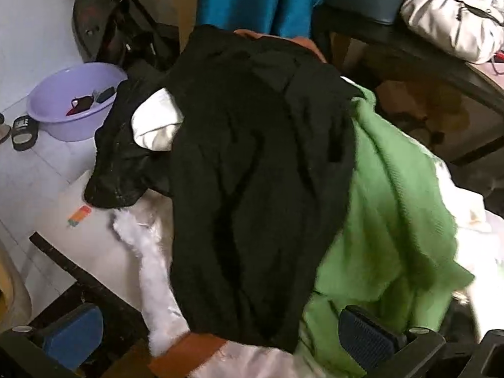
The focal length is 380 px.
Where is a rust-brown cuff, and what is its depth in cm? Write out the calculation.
Pixel: (191, 353)
Edges: (177, 340), (197, 368)
Size in pixels = √((197 − 177)² + (368 − 340)²) = 34 px
True size ≈ 3.7 cm
Distance from the camera = focal length × true size ÷ size in pixels = 380 × 3.7 ÷ 34 = 41.4 cm
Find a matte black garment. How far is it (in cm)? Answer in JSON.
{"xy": [248, 198], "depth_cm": 36.6}
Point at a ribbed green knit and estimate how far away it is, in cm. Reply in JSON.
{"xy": [393, 218], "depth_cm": 31.8}
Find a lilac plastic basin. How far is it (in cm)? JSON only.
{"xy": [70, 93], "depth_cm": 157.4}
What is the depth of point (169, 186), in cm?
42.9
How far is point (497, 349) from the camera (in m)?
0.072
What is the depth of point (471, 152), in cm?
98.4
